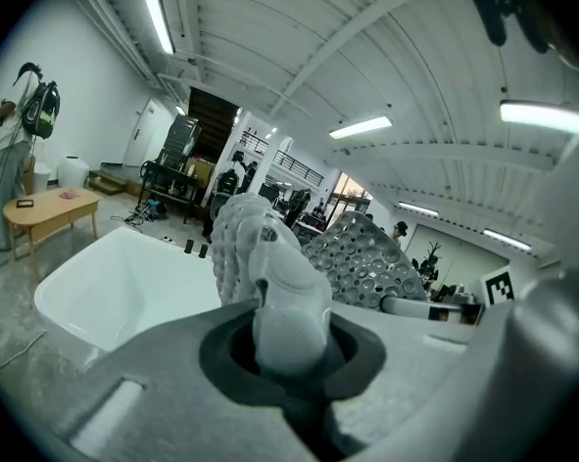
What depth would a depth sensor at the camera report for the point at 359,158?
Close to 2.80 m.
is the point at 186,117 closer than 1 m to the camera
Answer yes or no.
No
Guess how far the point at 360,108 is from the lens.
Approximately 1.54 m.
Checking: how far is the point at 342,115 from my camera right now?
Depth: 1.85 m.
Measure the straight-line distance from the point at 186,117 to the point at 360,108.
They're about 3.06 m apart.
